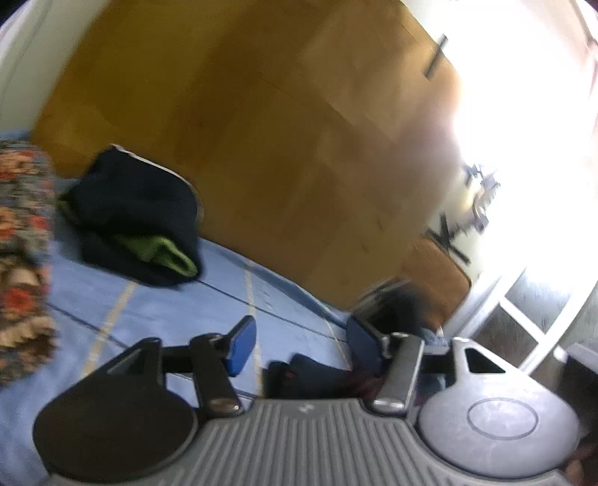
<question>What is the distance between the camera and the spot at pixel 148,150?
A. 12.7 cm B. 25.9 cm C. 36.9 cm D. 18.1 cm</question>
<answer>C</answer>
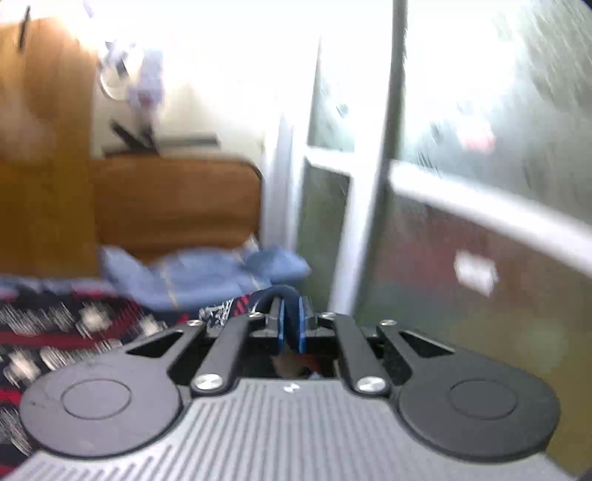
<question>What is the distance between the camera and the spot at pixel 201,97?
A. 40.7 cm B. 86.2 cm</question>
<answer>A</answer>
